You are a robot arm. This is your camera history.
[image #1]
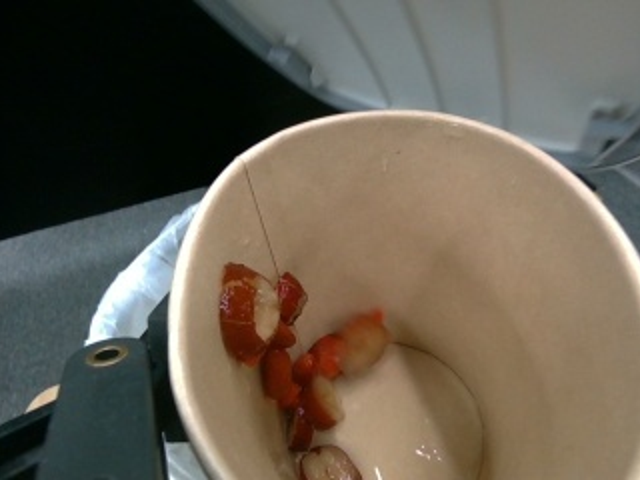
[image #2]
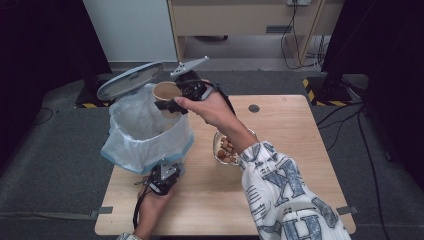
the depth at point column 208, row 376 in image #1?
roughly 7.1 cm
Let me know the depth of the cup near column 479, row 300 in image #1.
roughly 12.5 cm
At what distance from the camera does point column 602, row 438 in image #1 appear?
roughly 6.6 cm
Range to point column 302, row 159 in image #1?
roughly 9.7 cm
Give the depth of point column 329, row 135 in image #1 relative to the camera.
roughly 9.6 cm
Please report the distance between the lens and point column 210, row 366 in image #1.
roughly 7.4 cm
